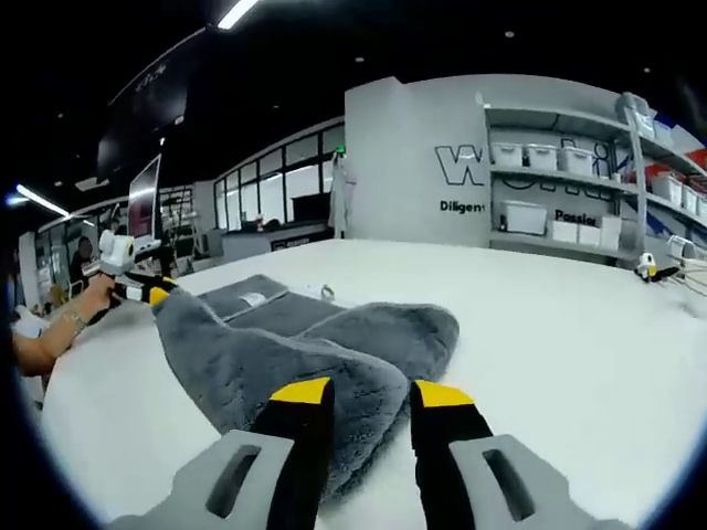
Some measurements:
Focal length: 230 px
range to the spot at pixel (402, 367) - 0.195 m
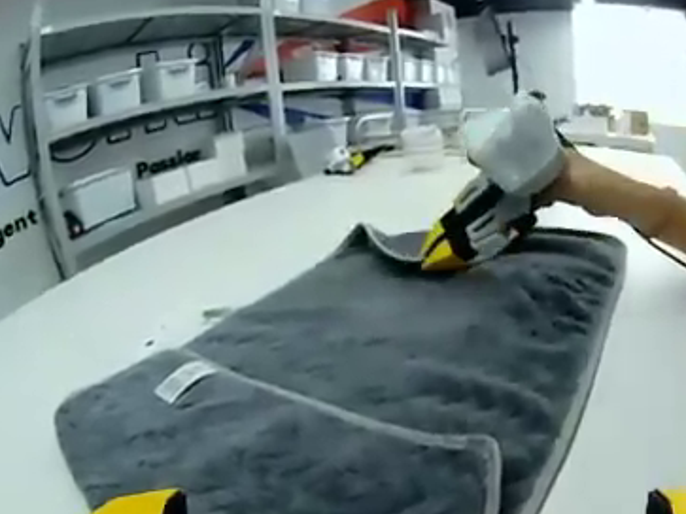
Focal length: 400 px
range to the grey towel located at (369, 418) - 0.226 m
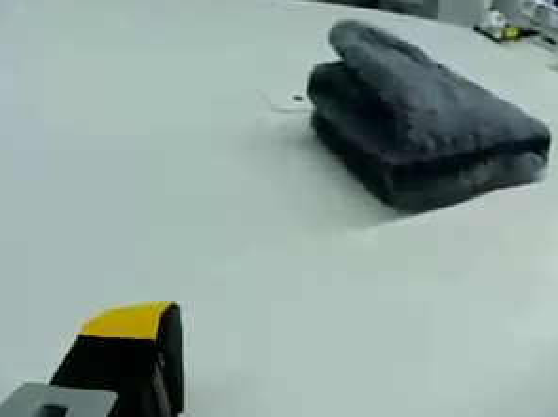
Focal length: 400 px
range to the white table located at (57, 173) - 0.238 m
